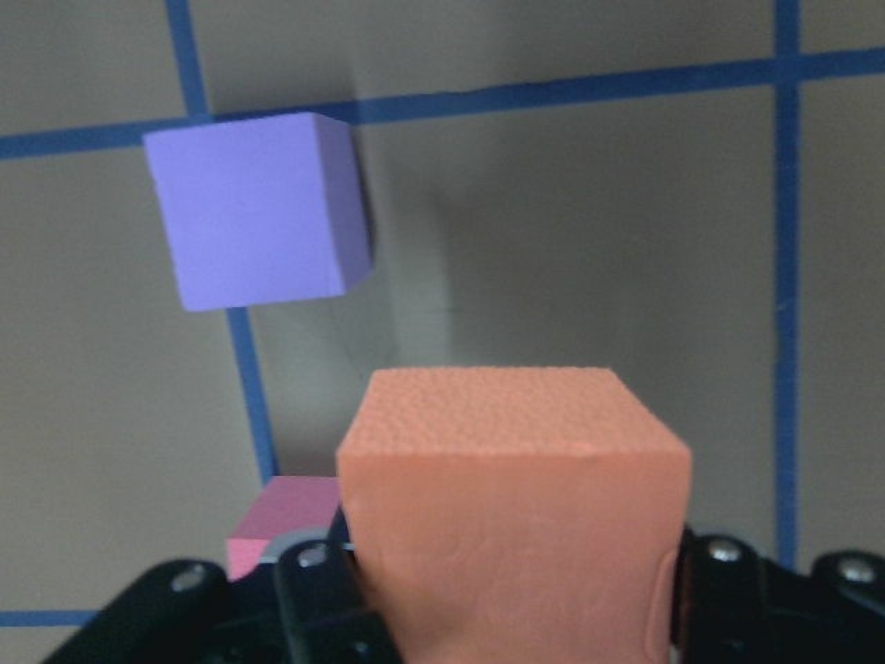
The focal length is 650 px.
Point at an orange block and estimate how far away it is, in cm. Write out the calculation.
Pixel: (515, 498)
Edges: (346, 515), (685, 515)
Apparent span = 685 − 346 = 339 px
True span ≈ 5.7 cm
Depth = focal length × true span ÷ apparent span = 650 × 5.7 ÷ 339 = 10.9 cm
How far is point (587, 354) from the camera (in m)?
0.286
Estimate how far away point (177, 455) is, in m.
0.313
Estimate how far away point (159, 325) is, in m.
0.297
